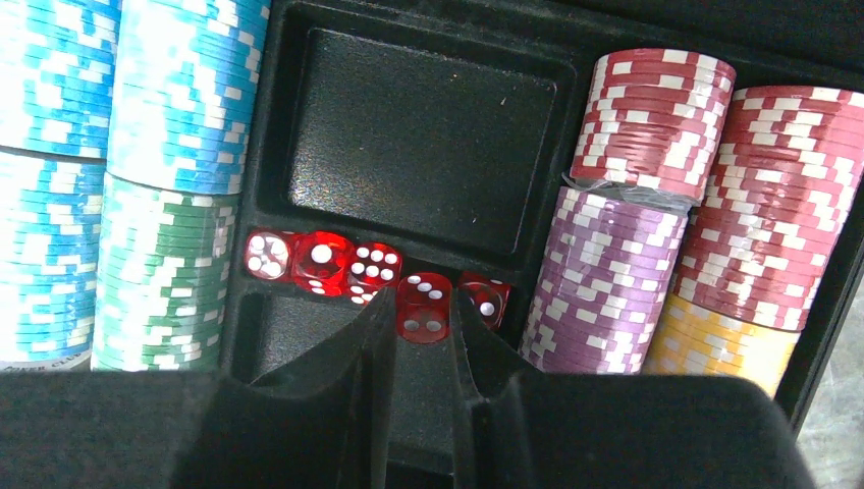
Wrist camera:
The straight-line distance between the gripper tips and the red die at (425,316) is 8 mm.
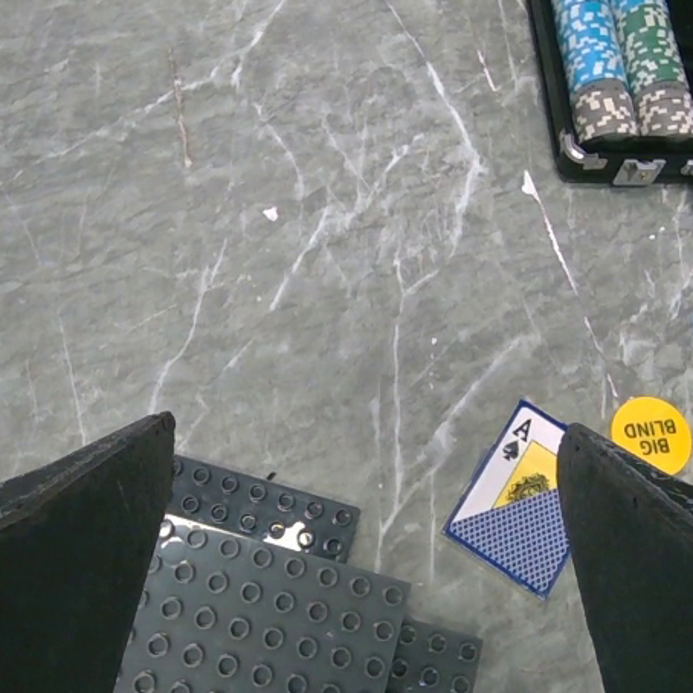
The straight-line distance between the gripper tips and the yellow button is 297 mm.
